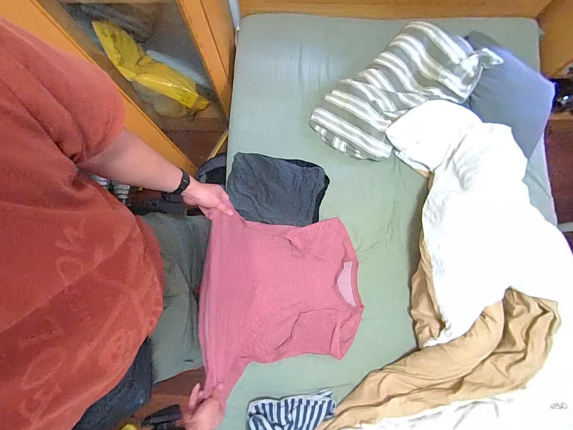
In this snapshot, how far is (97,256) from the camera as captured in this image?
314mm

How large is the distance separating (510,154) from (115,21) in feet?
5.41

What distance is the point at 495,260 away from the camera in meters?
0.82

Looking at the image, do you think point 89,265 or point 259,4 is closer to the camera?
point 89,265

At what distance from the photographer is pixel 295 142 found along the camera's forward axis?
1.15 meters

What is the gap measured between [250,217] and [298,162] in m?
0.29

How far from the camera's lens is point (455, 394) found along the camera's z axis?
2.754 ft

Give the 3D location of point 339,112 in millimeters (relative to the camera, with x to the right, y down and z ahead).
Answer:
(203, -394, 1070)

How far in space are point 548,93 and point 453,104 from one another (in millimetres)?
407

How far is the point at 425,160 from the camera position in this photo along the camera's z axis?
1068 mm

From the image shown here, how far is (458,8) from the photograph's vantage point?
1207 millimetres

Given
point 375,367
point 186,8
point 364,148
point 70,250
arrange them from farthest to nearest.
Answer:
point 364,148
point 375,367
point 186,8
point 70,250

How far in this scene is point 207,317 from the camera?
0.76 metres

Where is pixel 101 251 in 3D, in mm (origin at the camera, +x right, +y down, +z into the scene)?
(-213, 42, 323)

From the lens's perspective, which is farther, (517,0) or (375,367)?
(517,0)

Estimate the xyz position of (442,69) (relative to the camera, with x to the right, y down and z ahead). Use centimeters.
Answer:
(58.2, -54.3, 104.6)

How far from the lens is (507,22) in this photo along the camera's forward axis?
123.4cm

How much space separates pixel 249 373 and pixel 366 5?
1538 mm

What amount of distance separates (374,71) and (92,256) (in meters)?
1.12

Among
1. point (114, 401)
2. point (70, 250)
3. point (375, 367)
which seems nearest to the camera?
point (70, 250)

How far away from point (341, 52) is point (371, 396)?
1.32 meters

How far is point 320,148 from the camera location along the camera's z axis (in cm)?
113.3

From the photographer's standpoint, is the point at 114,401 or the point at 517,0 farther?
the point at 517,0
